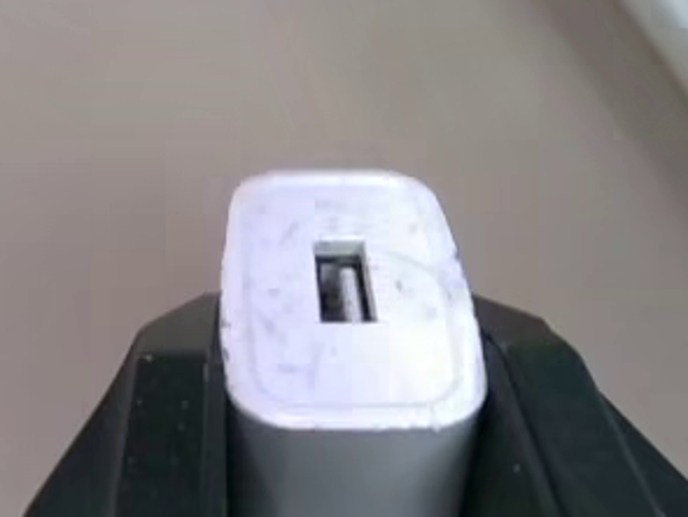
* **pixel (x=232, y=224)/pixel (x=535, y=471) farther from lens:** Pixel (x=232, y=224)
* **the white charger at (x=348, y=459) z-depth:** 3 inches
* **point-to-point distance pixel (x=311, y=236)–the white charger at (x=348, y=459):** 1 inch
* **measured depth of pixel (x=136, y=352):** 3 inches
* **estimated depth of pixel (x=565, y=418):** 3 inches
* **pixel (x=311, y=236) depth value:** 3 inches
